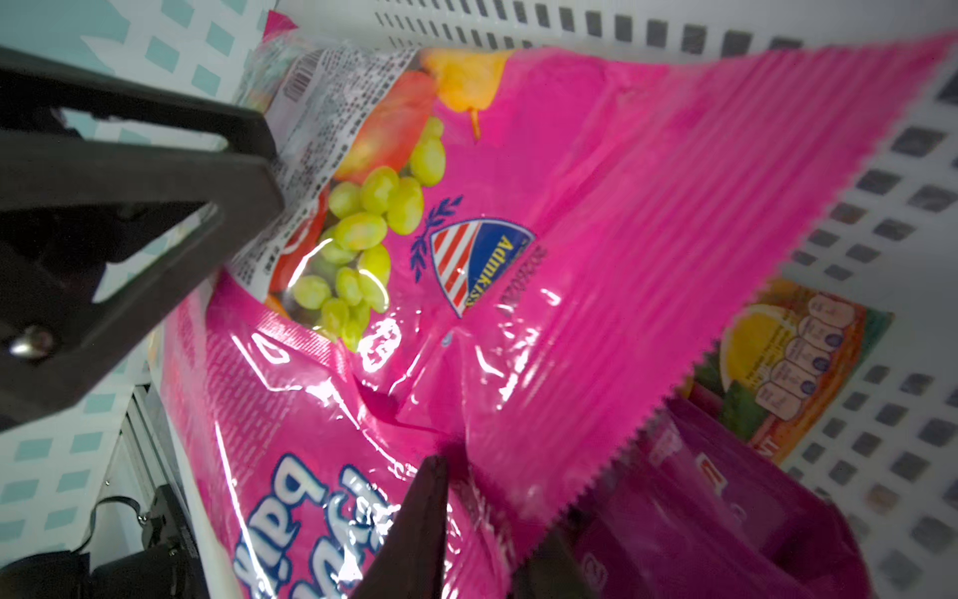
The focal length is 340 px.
the fruit-printed bag at (464, 306) less than 3 cm from the end effector fingertips
Nope

